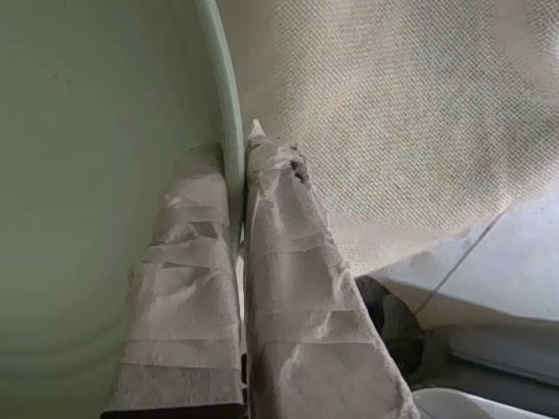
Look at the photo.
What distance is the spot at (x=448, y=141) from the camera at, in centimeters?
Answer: 14.0 cm.
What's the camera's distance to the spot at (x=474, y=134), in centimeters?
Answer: 13.9 cm.
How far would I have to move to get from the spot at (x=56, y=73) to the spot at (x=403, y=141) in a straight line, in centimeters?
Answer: 9.4 cm.
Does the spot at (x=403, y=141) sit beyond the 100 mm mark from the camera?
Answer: Yep.
